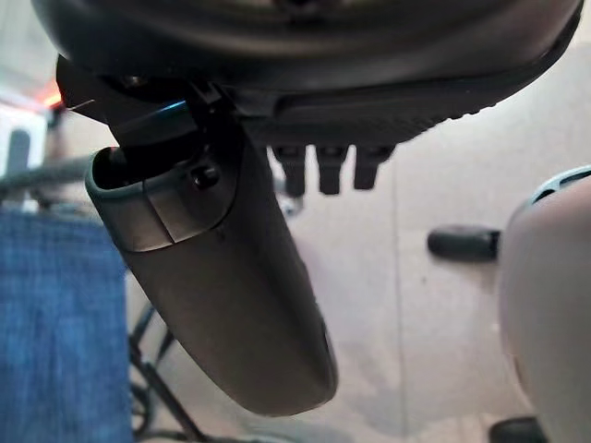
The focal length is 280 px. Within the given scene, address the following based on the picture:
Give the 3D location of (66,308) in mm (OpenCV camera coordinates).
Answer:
(-268, 91, 326)

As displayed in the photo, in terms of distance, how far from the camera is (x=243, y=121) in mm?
66

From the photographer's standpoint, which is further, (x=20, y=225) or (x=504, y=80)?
(x=20, y=225)

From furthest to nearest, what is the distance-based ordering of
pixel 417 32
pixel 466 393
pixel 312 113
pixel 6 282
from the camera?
1. pixel 466 393
2. pixel 6 282
3. pixel 312 113
4. pixel 417 32

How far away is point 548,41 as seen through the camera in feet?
0.155

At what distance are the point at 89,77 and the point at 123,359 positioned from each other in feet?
1.382

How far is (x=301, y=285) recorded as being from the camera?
72 mm

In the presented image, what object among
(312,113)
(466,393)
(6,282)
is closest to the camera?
(312,113)

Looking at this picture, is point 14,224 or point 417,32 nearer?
point 417,32

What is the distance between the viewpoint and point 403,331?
555 mm

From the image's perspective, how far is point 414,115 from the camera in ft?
0.205

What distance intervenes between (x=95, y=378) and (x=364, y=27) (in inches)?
17.25

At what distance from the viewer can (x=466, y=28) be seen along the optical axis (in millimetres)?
43

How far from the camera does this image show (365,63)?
0.154 feet

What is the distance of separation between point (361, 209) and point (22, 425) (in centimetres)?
58.9

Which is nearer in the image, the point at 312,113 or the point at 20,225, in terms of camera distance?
the point at 312,113

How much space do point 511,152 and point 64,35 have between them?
2.084 ft

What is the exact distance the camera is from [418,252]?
21.83 inches

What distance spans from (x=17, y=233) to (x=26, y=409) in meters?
0.180

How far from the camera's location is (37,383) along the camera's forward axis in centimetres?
28.4

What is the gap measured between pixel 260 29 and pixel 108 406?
44.5 cm

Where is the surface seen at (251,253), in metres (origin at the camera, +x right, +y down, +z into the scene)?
(-0.010, 0.005, 0.062)

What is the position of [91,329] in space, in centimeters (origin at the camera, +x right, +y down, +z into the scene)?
(-25.2, 12.3, 34.5)
